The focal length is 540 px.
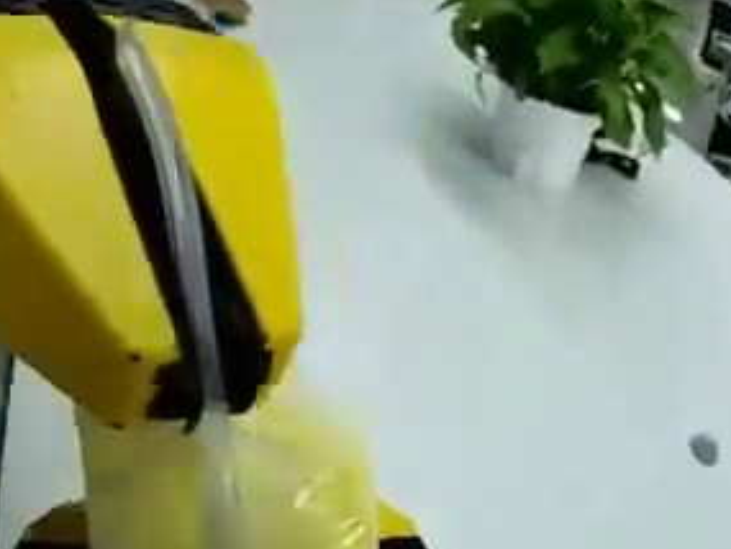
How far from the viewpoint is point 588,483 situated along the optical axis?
406mm

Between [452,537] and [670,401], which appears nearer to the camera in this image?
[452,537]

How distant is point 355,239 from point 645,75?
43.0cm

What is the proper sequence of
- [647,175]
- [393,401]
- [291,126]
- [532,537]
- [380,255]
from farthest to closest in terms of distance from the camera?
[647,175], [291,126], [380,255], [393,401], [532,537]

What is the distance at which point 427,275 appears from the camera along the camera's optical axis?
572 mm

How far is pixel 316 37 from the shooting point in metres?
1.191

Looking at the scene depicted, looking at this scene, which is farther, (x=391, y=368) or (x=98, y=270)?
(x=391, y=368)

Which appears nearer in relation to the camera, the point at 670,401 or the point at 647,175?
the point at 670,401

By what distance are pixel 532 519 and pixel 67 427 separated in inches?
14.48

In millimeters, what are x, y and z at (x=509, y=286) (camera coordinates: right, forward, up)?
(159, 581, -13)

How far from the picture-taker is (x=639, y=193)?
0.804 metres

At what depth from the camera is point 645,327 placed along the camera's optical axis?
56.2 centimetres

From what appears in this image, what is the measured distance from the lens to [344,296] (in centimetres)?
52.9

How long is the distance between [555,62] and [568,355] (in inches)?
12.18

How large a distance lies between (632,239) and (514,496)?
0.450 m

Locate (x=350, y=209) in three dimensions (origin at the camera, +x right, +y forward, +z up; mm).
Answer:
(-18, 646, 78)

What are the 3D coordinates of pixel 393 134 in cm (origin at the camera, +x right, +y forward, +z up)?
(4.9, 82.0, 21.3)

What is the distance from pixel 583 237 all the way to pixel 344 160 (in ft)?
1.123

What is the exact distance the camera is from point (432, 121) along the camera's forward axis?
0.877 m

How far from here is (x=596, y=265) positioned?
2.084ft

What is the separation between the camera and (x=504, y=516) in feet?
1.234

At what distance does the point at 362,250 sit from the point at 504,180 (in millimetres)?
281

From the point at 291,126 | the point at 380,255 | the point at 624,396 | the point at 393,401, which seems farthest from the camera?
the point at 291,126
